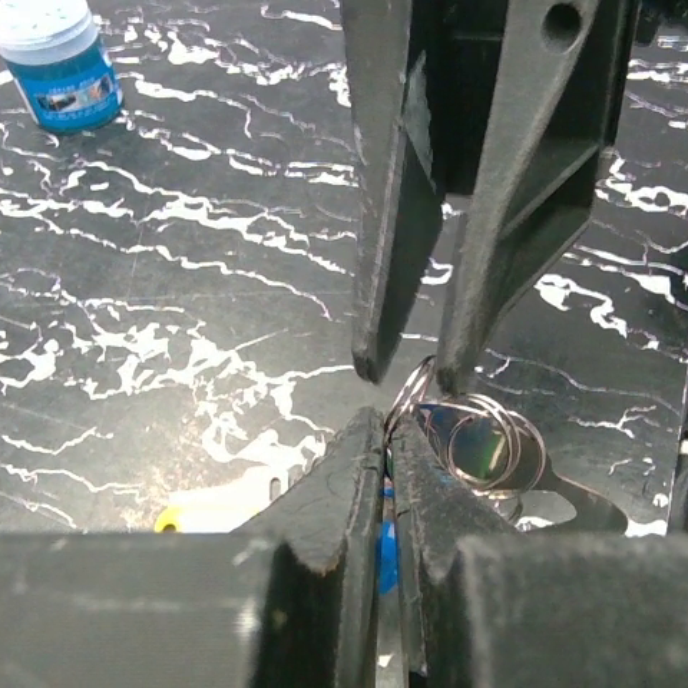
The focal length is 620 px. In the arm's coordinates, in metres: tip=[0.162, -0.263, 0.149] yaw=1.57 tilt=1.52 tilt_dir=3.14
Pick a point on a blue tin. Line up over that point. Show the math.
Blue tin: at (43, 32)
Going straight down, the gripper lands at: (383, 589)
Offset right in the image ≈ -0.217 m
Offset up in the image ≈ 0.317 m
Image right, in the arm's axes = (cos(yaw), sin(yaw)) = (cos(1.57), sin(1.57)) = (0.001, 1.000)
Image up, in the arm's axes = (-sin(yaw), cos(yaw)) = (-1.000, 0.001)
Move = offset right · image right + offset up · image up = -0.217 · (0.001, 1.000) + 0.317 · (-1.000, 0.001) = (-0.317, -0.217) m
Goal = tip + move = (0.162, -0.263) + (-0.317, -0.217) = (-0.155, -0.480) m
Length of the move = √((-0.317)² + (-0.217)²) = 0.384 m
Already lined up (within 0.02 m)? 0.384 ≥ 0.02, so no
